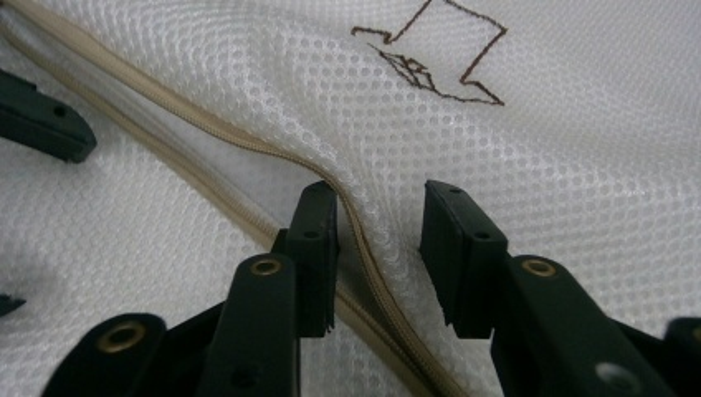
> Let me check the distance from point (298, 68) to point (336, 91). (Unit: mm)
Around 12 mm, point to point.
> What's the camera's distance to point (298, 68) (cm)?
Maybe 9.7 cm.
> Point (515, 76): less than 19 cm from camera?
Yes.
